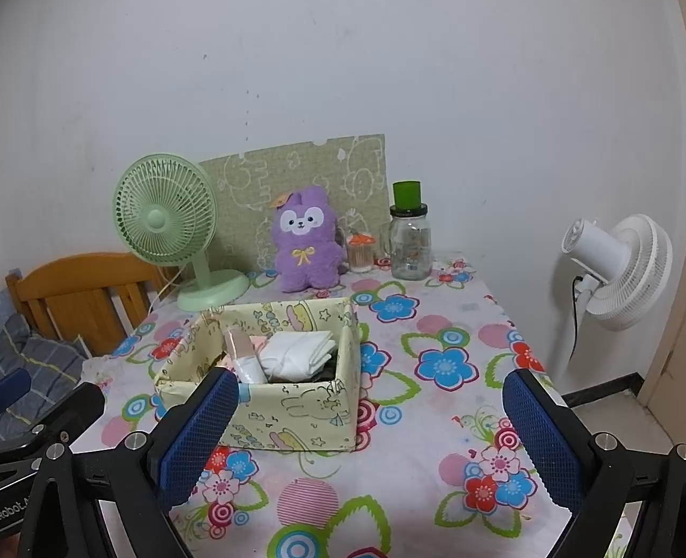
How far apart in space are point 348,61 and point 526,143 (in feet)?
1.461

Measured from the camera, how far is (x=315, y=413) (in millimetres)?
271

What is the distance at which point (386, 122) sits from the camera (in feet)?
2.099

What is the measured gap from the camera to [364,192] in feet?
2.319

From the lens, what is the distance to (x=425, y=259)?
24.26 inches

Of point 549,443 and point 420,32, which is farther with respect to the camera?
point 420,32

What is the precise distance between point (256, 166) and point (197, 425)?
2.280 ft

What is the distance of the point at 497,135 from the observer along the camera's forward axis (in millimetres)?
630

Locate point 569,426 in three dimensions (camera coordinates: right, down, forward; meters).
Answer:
(0.060, 0.040, 0.067)

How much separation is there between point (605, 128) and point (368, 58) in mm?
630

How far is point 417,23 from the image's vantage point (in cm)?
53.4

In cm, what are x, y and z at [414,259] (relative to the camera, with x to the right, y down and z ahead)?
(13.6, -3.6, 61.2)

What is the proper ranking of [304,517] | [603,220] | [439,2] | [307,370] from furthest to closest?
[603,220] → [439,2] → [307,370] → [304,517]

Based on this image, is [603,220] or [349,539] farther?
[603,220]

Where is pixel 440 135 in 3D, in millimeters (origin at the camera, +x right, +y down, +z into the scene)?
(207, -313, 644)

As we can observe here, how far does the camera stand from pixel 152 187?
1.612 feet

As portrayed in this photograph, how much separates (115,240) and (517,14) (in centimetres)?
118.4

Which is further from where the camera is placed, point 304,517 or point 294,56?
point 294,56

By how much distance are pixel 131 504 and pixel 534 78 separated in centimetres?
87.2

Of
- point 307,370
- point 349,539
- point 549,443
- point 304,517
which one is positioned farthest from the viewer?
point 307,370

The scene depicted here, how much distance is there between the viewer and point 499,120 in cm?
61.6

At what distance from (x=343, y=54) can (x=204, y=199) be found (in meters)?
0.414

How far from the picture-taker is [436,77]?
58.7 cm
